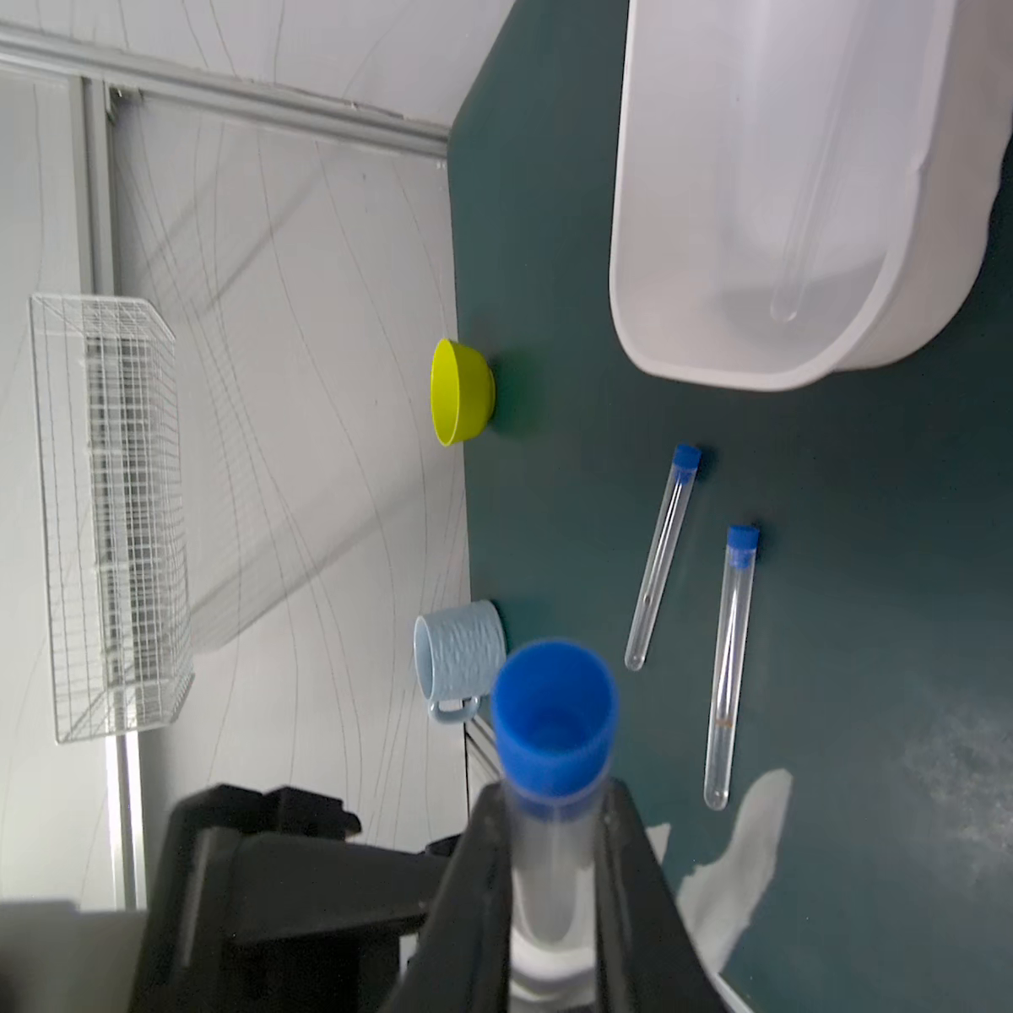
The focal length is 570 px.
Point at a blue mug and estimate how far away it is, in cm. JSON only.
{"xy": [456, 635], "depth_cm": 61.1}
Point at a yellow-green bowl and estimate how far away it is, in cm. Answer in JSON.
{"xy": [462, 377], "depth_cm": 60.4}
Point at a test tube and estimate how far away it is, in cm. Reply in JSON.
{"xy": [687, 458], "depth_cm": 33.9}
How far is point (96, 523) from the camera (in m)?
0.591
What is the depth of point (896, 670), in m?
0.240
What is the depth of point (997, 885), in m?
0.208
